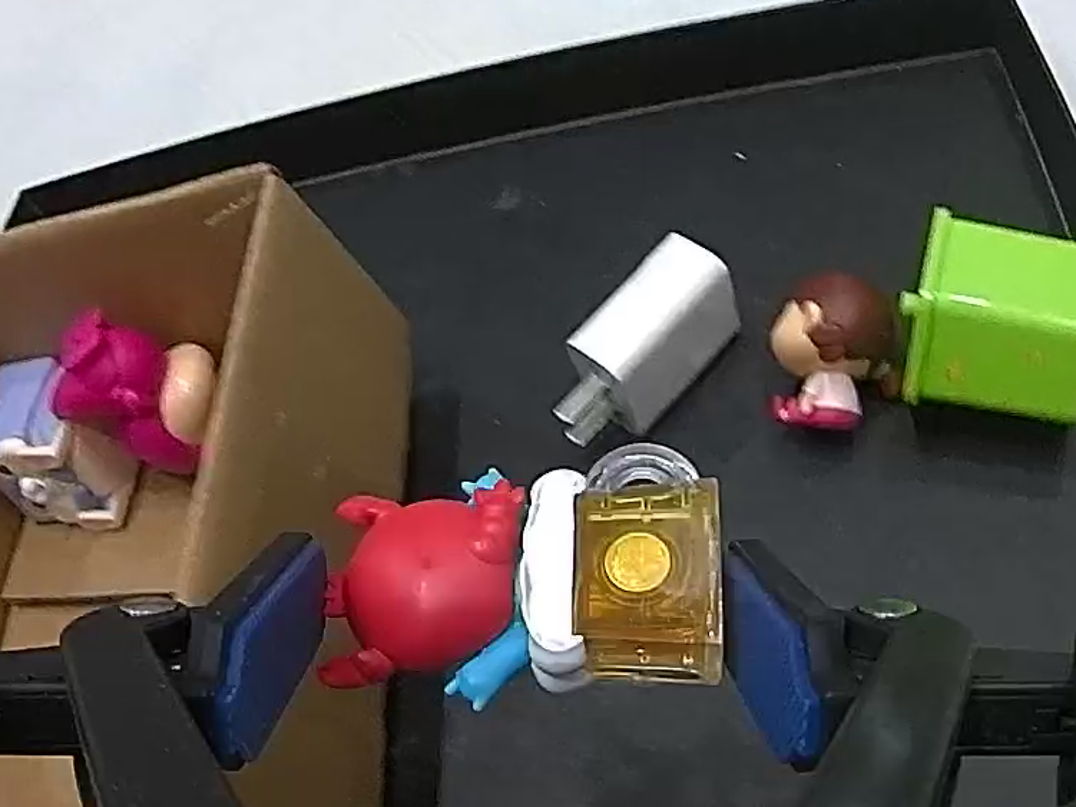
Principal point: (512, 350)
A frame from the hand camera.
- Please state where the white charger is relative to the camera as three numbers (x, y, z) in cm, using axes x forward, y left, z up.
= (28.4, -3.6, -0.8)
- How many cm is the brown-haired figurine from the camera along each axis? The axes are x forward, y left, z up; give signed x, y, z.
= (26.3, -7.7, -1.0)
